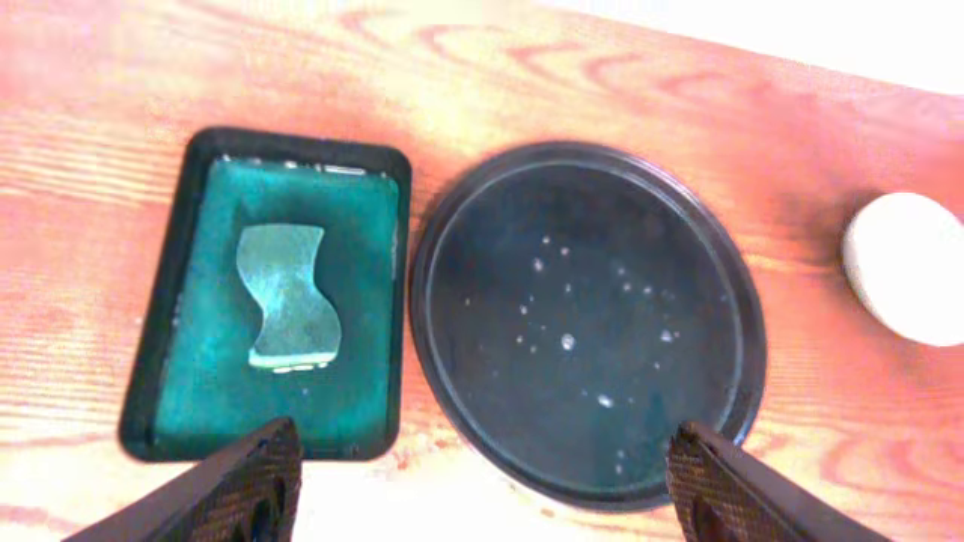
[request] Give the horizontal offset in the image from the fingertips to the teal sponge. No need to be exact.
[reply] Left: 159 millimeters.
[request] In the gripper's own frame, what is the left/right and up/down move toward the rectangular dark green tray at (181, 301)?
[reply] Left: 245 millimeters and down: 121 millimeters.
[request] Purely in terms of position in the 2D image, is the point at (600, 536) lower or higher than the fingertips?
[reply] Lower.
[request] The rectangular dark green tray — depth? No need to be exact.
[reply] 389 millimeters.
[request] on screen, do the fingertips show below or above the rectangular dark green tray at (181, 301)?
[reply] Below.
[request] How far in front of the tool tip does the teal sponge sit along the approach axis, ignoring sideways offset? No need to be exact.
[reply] 268 millimeters.
